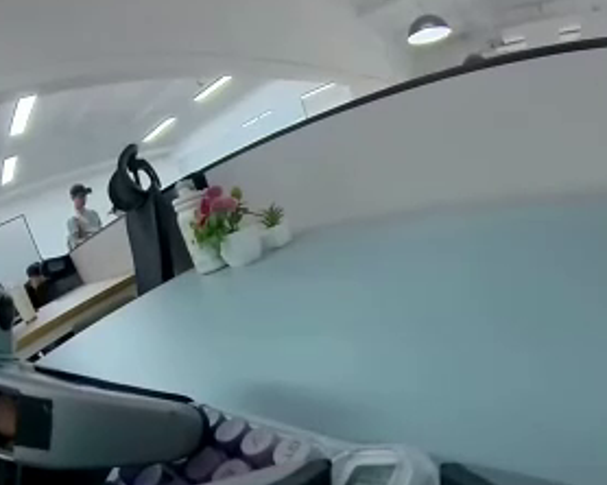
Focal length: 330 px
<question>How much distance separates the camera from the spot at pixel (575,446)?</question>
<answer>10.0 cm</answer>
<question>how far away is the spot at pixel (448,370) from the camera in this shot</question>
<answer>19.2 cm</answer>
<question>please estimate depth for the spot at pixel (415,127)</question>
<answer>59.2 cm</answer>
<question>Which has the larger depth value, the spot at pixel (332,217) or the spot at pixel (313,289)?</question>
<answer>the spot at pixel (332,217)</answer>
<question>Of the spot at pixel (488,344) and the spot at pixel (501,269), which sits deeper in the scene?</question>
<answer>the spot at pixel (501,269)</answer>
